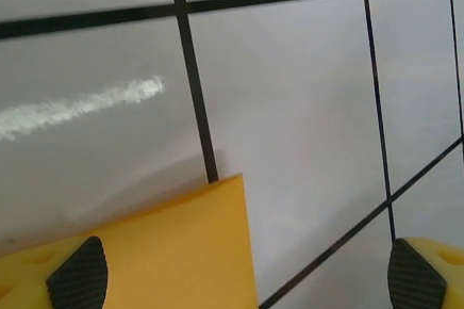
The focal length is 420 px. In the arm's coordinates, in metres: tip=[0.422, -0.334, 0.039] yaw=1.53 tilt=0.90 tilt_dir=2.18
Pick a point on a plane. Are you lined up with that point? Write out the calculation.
Plane: at (181, 270)
Spot straight below the gripper: (174, 231)
Gap right in the picture ≈ 0.001 m
Gap up in the picture ≈ -0.011 m
Picture right, in the arm's axes = (cos(yaw), sin(yaw)) = (cos(1.53), sin(1.53)) = (0.041, 0.999)
Picture up, in the arm's axes = (-sin(yaw), cos(yaw)) = (-0.999, 0.041)
Move = gap right × picture right + gap up × picture up = 0.001 × (0.041, 0.999) + (-0.011) × (-0.999, 0.041) = (0.011, 0.001) m
New position = tip + move = (0.422, -0.334) + (0.011, 0.001) = (0.433, -0.333) m
Distance to move = √(0.011² + 0.001²) = 0.011 m
Lined up (within 0.02 m)? 0.011 < 0.02, so yes
